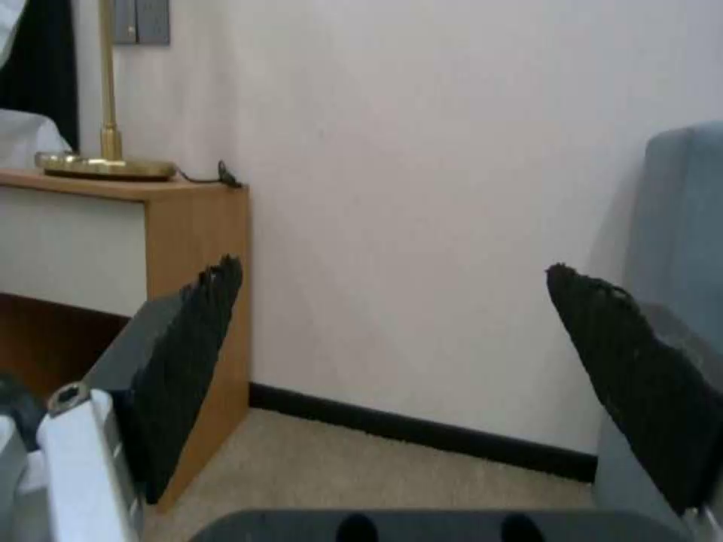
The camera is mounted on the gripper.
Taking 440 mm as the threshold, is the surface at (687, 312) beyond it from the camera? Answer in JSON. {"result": true}
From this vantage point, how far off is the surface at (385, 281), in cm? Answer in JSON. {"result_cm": 85.3}
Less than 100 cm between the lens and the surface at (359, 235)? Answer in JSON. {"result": true}
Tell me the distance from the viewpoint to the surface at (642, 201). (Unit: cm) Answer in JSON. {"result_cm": 68.0}
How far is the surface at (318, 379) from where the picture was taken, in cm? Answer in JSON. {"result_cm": 91.9}
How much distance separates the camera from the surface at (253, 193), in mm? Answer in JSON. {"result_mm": 896}
